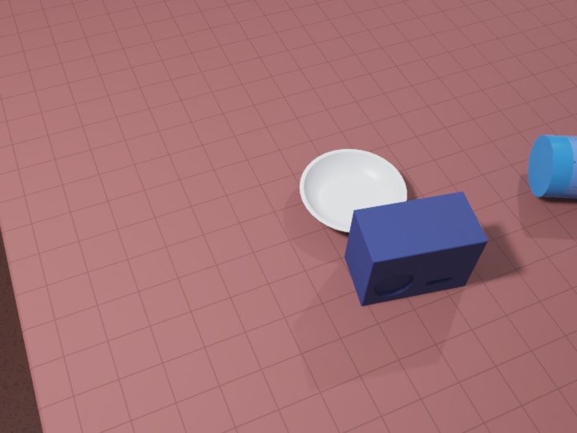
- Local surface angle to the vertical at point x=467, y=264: 0 deg
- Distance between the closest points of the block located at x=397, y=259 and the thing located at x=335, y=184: 0.3 inches
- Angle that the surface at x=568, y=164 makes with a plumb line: 52 deg
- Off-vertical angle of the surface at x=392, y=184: 40 deg
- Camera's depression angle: 53 deg
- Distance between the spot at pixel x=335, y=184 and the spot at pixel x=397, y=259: 4.7 inches
